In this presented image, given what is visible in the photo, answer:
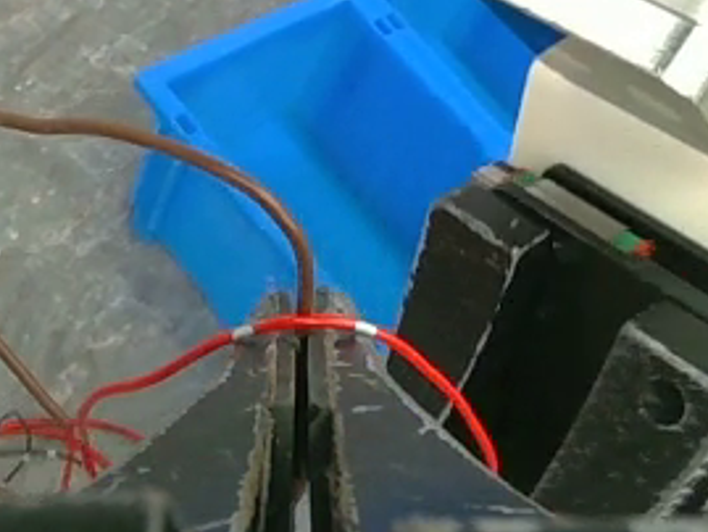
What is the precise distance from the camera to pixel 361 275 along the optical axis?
621 millimetres

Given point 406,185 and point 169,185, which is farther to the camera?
point 406,185

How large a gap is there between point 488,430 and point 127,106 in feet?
1.516

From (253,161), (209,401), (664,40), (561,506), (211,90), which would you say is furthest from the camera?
(253,161)

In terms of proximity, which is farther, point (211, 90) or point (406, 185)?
point (406, 185)

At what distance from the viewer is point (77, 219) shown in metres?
0.572

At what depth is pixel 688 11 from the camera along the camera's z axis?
143 mm

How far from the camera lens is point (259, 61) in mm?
553

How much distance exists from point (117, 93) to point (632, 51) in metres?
0.516

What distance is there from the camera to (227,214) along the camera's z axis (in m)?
0.506

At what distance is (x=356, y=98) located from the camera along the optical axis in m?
0.606

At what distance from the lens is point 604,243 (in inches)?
7.20

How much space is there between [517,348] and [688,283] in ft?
0.116

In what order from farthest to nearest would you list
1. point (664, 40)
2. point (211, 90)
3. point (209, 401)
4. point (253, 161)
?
point (253, 161), point (211, 90), point (664, 40), point (209, 401)

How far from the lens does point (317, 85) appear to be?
621 millimetres

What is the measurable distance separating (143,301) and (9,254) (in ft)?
0.248

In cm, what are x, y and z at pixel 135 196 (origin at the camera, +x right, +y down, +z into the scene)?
(-11.9, -3.8, 55.7)

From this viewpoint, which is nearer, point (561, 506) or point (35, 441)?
point (561, 506)

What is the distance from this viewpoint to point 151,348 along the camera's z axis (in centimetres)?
55.1

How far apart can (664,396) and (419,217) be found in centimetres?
45.0

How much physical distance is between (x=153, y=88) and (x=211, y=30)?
0.192 metres

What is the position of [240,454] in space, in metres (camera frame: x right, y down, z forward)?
(-0.010, 0.016, 0.091)

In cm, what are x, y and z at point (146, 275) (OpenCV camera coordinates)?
(-11.6, 0.5, 57.1)
